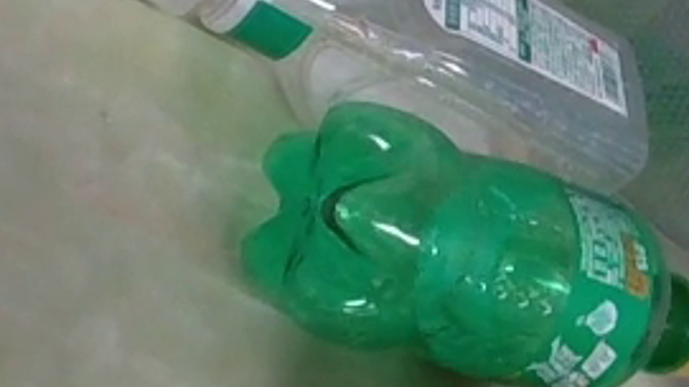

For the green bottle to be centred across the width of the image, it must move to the left.
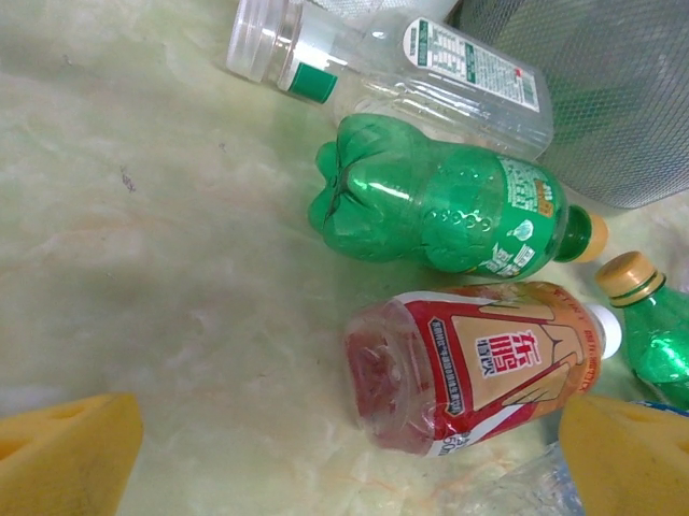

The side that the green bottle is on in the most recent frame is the right.
